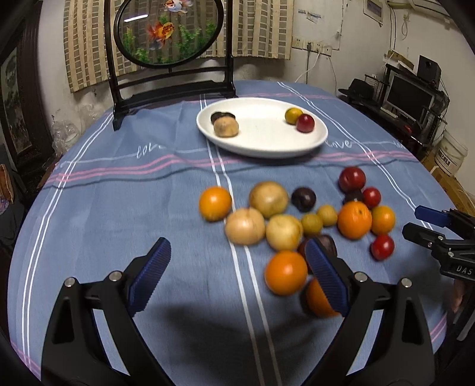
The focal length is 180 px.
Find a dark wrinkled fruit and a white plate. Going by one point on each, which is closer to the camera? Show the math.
Dark wrinkled fruit: at (304, 197), depth: about 20.5 cm
White plate: at (264, 136), depth: about 33.3 cm
Depths: 20.5 < 33.3
Closer to the camera: dark wrinkled fruit
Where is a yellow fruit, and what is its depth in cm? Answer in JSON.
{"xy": [292, 114], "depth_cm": 35.3}
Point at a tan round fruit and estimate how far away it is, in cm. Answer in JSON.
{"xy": [327, 212], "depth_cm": 18.8}
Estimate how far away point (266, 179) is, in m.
0.25
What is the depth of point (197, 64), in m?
0.92
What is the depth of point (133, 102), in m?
0.43
